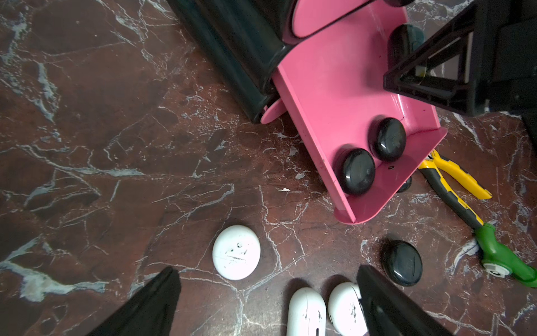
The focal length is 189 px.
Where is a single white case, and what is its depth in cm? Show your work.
Location: (235, 252)
Edges: (211, 252), (260, 252)
Size in the image = 260 - 211 = 49 px
True size ≈ 4.9 cm
Distance = focal length · true size / size in the image = 189 · 4.9 / 49 = 18.9 cm
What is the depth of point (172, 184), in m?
0.210
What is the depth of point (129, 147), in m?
0.208
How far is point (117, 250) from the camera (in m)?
0.187
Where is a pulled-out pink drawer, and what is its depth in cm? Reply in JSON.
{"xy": [335, 87], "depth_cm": 20.7}
